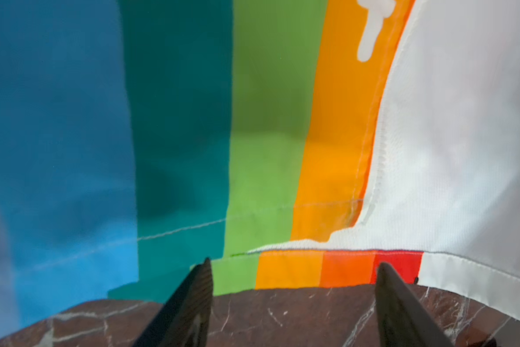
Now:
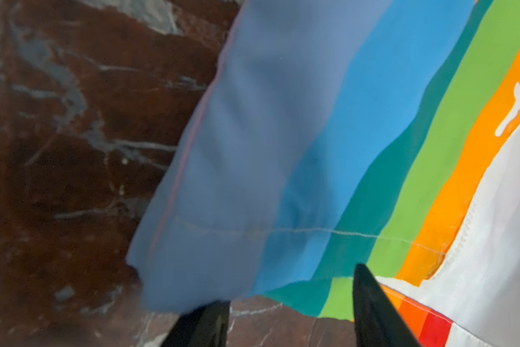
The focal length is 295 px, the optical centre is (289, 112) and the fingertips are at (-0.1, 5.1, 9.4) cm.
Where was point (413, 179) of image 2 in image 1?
[247, 146]
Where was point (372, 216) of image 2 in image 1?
[196, 203]
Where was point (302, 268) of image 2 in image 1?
[119, 276]
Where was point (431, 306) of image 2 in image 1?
[377, 248]
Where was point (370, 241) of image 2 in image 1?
[214, 227]
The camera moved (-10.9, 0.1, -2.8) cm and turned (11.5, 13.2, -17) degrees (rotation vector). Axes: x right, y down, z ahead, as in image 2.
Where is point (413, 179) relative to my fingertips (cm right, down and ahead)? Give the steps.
Same point in image 1: (247, 146)
Lens distortion: small
Corrected for the turn = (247, 146) rotated by (-11.5, -13.2, 17) degrees = (153, 186)
Disparity in x = 153 - 413 = -260 px
Pixels from centre = 153 - 289 = -136 px
Depth = (focal length · move right - pixels from centre · move ahead) / disparity = (295 · (-10.9) - (-136) · (-2.8)) / (-260) = (-3215.5 - 380.8) / (-260) = -3596.3 / (-260) = 13.8 cm
Right of the camera ≈ 5.8 cm
Down from the camera ≈ 2.9 cm
Offset = (right, down, depth) - fingertips = (5.8, 2.9, 13.8) - (-0.1, 5.1, 9.4) = (5.9, -2.2, 4.4) cm
If I closed now, would that point be between the fingertips? no
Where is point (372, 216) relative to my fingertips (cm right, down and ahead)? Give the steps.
Same point in image 1: (196, 203)
Lens distortion: small
Corrected for the turn = (196, 203) rotated by (-11.5, -13.2, 17) degrees = (64, 238)
Disparity in x = 64 - 372 = -308 px
Pixels from centre = 64 - 289 = -225 px
Depth = (focal length · move right - pixels from centre · move ahead) / disparity = (295 · (-10.9) - (-225) · (-2.8)) / (-308) = (-3215.5 - 630) / (-308) = -3845.5 / (-308) = 12.5 cm
Right of the camera ≈ 3.5 cm
Down from the camera ≈ 4.1 cm
Offset = (right, down, depth) - fingertips = (3.5, 4.1, 12.5) - (-0.1, 5.1, 9.4) = (3.6, -1.0, 3.1) cm
If I closed now, would that point be between the fingertips? no
